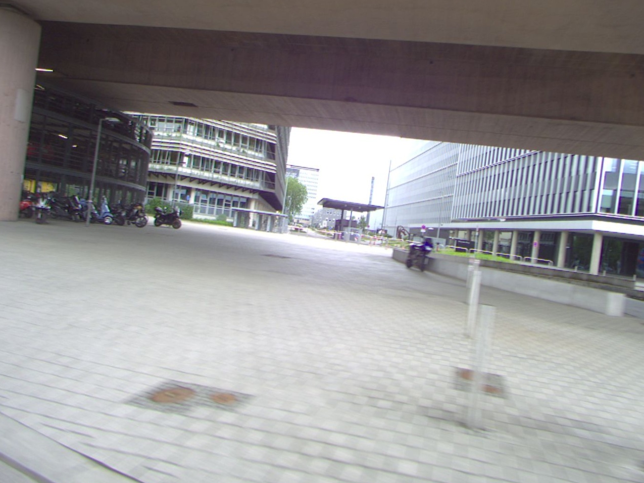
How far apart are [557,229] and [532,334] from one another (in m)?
57.6

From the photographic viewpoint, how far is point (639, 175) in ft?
165

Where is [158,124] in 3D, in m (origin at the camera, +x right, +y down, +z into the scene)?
(-22.03, -15.14, 67.22)

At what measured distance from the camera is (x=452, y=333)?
6.95m

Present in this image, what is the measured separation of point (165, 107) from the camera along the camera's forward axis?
106ft

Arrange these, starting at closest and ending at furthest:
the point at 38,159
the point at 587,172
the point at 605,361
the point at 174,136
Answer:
the point at 605,361, the point at 38,159, the point at 587,172, the point at 174,136

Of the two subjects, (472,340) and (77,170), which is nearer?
(472,340)

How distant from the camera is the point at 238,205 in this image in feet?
247

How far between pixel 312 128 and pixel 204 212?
112 feet

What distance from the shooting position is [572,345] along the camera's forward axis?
23.4 feet

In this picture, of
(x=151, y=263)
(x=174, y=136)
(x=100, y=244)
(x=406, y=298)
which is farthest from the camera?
(x=174, y=136)

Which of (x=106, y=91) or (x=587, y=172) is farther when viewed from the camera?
(x=587, y=172)

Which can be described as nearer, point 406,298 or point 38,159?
point 406,298

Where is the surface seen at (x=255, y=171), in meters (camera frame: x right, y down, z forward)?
(-9.87, -10.05, 73.93)

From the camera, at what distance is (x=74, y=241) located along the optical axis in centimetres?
1376

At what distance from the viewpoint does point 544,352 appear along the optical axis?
635cm

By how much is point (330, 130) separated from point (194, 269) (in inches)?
892

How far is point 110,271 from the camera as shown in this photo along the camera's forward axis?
9.11 m

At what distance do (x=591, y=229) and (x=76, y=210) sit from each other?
158 ft

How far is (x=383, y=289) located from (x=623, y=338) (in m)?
4.59

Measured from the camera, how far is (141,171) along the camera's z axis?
34.1 metres

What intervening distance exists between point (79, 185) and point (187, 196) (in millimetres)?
35162

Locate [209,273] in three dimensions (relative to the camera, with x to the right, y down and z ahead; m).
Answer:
(-2.32, 0.64, 10.37)
